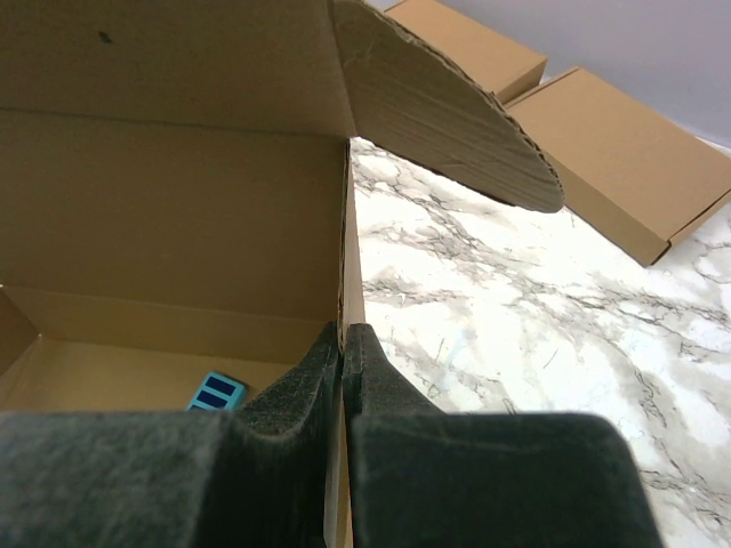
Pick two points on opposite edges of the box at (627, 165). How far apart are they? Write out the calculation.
Real size ≈ 20.0 cm
Edges: (532, 91), (701, 223)
Size in pixels = sqrt((701 - 532)^2 + (223 - 91)^2) = 214 px
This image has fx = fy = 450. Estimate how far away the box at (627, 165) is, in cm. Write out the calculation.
Distance = focal length * real size / size in pixels = 450 * 20.0 / 214 = 42.1 cm
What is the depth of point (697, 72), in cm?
43.8
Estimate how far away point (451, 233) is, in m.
0.40
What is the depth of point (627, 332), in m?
0.35
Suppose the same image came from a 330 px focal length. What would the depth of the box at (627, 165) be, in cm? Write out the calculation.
Distance = focal length * real size / size in pixels = 330 * 20.0 / 214 = 30.8 cm
